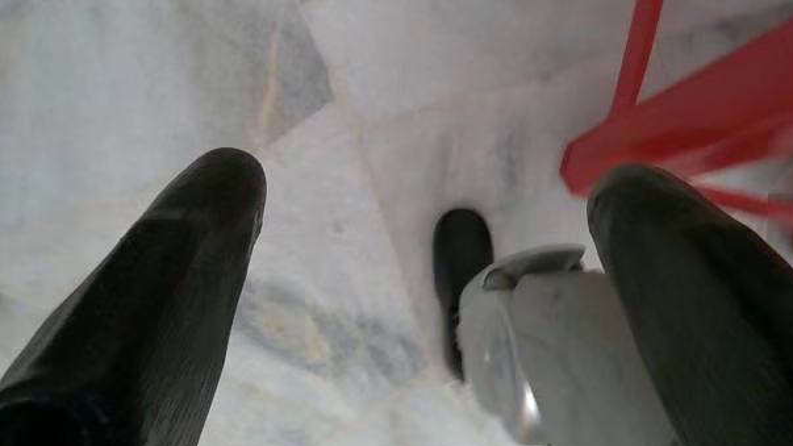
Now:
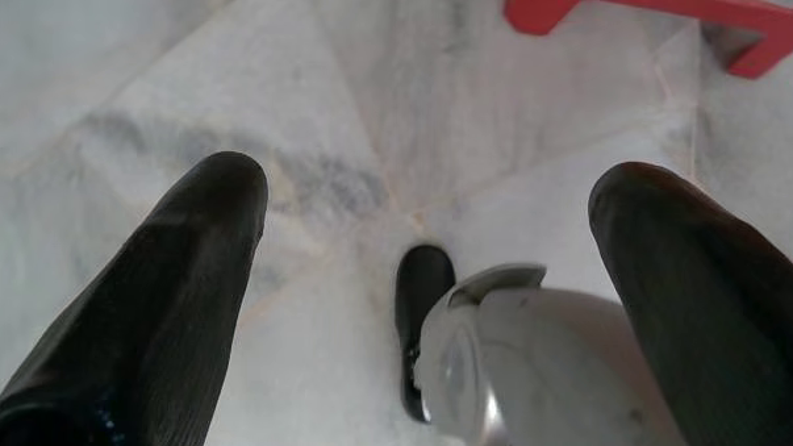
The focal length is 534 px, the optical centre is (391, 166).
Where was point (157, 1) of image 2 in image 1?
[198, 135]
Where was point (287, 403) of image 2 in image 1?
out of view
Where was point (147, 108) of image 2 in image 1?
hidden
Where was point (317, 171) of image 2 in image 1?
[354, 332]
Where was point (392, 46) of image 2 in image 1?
[440, 202]
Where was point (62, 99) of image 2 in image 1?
[96, 233]
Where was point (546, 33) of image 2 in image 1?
hidden
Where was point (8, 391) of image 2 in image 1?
on the gripper
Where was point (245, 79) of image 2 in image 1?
[285, 226]
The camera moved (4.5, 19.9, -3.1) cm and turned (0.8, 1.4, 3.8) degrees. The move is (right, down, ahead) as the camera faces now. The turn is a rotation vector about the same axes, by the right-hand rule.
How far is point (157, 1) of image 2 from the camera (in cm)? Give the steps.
In image 1: (198, 135)
Lens distortion: small
Corrected for the turn = (198, 135) rotated by (-0.8, -1.4, -3.8) degrees = (182, 156)
Parallax in y = 156 - 1 = 155 px
Pixels from centre = 156 - 166 = -10 px
Depth = (focal length · move down - pixels from centre · move ahead) / parallax = (534 · 19.9 - (-10) · (-3.1)) / 155 = (10626.6 - 31) / 155 = 10595.6 / 155 = 68.4 cm
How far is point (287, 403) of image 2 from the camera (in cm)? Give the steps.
In image 1: out of view, so can't triangulate
Depth by eye ≈ 61.7 cm
